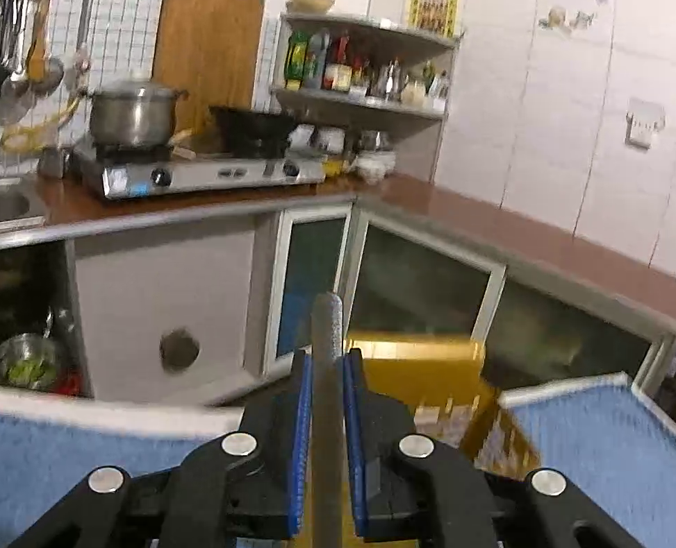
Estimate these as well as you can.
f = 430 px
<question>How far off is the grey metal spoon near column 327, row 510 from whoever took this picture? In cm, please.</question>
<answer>It's about 10.5 centimeters away.</answer>
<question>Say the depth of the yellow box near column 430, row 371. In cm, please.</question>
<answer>Roughly 27.8 centimeters.</answer>
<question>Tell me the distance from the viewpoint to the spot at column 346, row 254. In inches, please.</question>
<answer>I'd estimate 58.1 inches.</answer>
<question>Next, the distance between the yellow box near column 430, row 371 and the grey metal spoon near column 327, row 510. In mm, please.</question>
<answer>184 millimeters or so.</answer>
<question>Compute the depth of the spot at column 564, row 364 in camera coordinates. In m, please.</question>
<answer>The camera is 1.080 meters from the spot at column 564, row 364.</answer>
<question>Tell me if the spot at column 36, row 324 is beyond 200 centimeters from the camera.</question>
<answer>no</answer>
